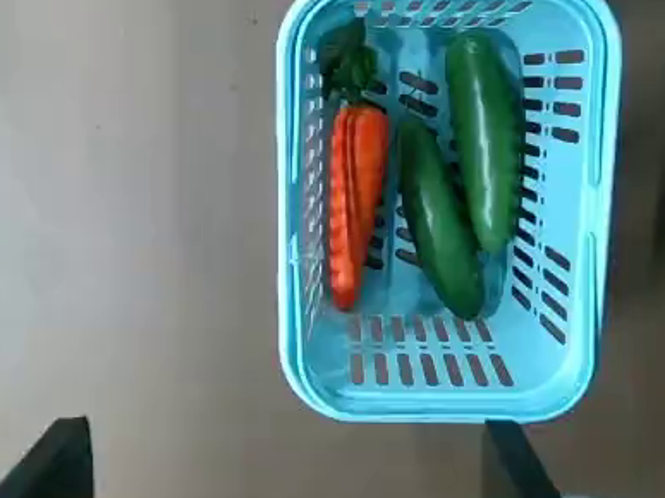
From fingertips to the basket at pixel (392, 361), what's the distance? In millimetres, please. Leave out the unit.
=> 332
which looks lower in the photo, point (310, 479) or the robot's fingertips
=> point (310, 479)
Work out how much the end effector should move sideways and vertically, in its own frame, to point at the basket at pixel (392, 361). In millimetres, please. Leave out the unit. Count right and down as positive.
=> (53, 103)
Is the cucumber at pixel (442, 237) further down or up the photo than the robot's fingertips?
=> up
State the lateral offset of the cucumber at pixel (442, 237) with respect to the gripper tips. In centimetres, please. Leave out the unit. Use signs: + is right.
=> 9.1
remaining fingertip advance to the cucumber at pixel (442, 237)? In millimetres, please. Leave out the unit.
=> 336
